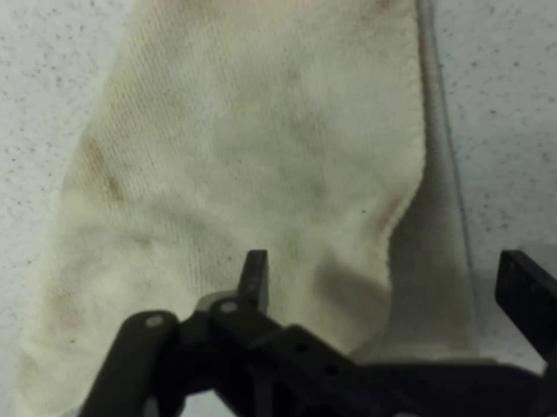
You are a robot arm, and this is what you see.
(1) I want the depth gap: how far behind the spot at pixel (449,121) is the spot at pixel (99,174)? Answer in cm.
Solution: Approx. 3.2 cm.
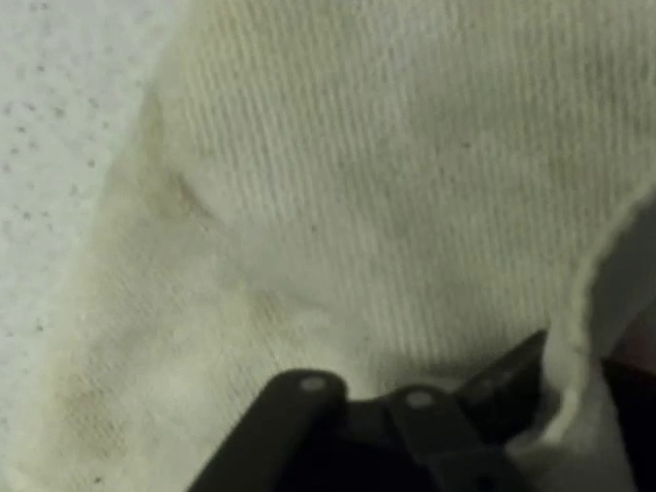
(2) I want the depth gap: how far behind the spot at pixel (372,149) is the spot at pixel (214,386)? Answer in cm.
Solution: Approx. 3.9 cm.
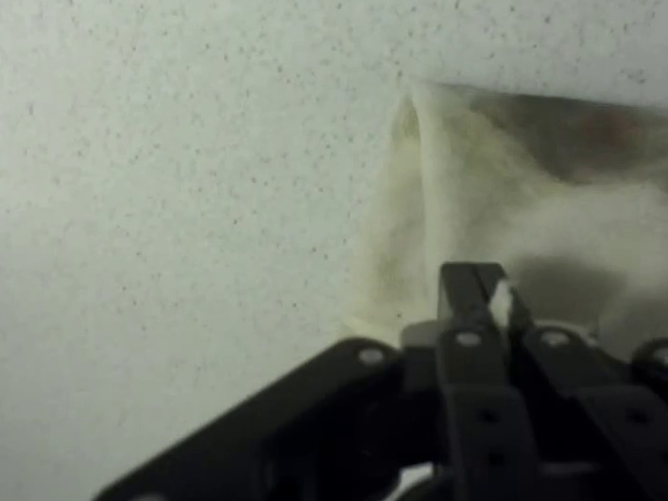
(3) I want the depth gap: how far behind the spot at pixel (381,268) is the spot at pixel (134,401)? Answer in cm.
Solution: Approx. 13.2 cm.
